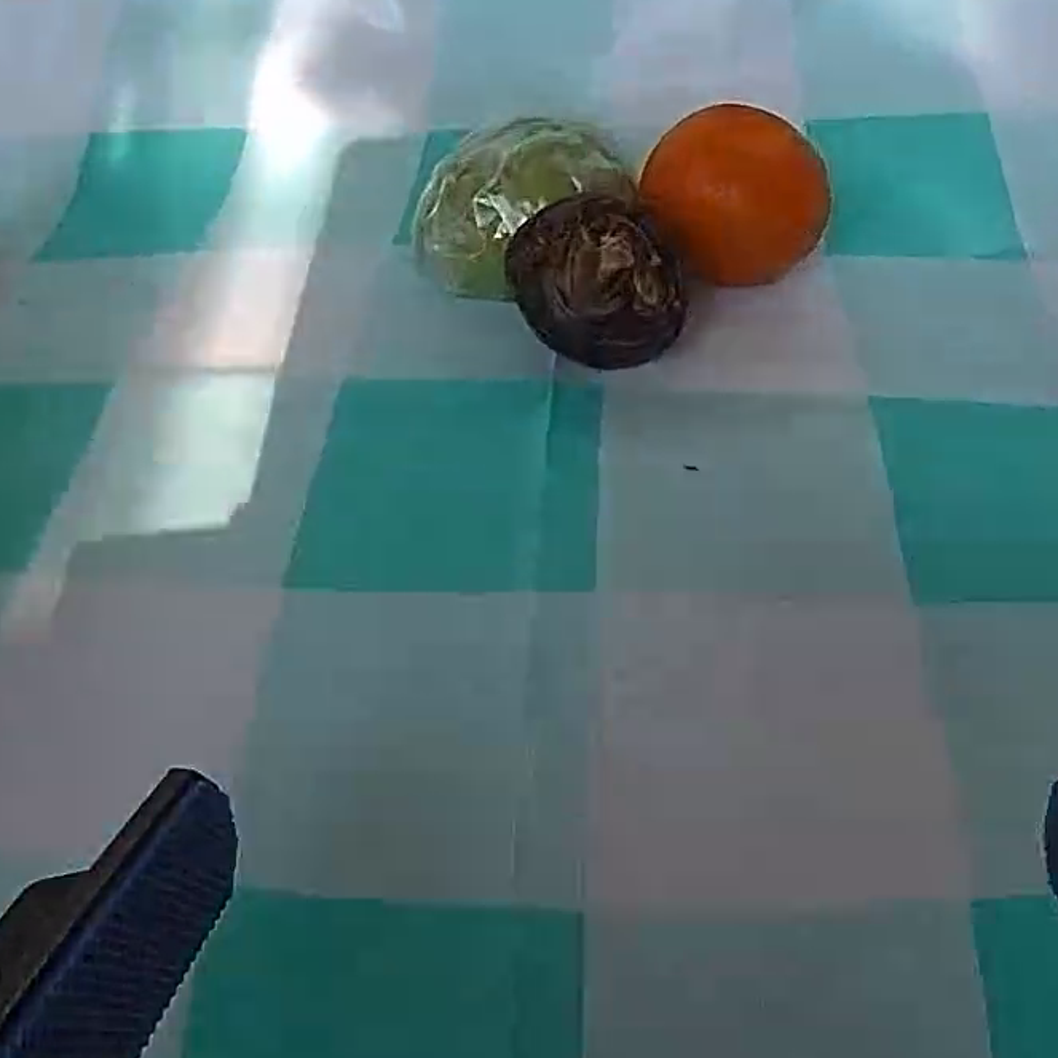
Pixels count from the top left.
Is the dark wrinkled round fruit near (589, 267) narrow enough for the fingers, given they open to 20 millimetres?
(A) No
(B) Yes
(A)
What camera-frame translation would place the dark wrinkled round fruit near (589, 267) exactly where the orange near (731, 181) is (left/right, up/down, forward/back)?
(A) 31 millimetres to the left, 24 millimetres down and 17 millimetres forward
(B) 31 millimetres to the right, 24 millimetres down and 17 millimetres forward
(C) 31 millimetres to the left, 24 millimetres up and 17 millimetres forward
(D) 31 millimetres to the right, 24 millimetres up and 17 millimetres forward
(D)
